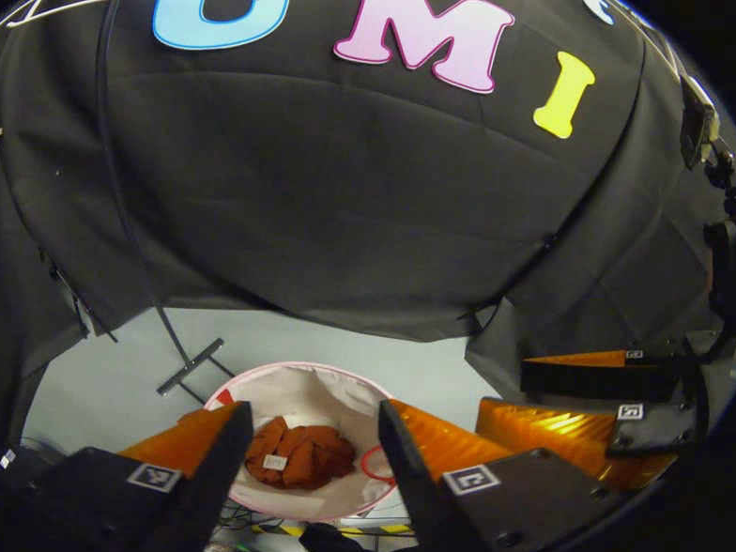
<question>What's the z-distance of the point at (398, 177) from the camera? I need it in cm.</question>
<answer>62.0 centimetres.</answer>
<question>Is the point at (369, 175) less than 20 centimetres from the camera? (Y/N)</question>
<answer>N.</answer>
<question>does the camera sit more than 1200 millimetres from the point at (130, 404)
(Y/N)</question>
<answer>N.</answer>
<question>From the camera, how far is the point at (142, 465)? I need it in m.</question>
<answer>0.054 metres.</answer>
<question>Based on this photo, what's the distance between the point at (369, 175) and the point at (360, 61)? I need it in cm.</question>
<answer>27.7 centimetres.</answer>
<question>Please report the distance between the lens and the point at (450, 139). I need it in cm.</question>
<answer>55.5 centimetres.</answer>
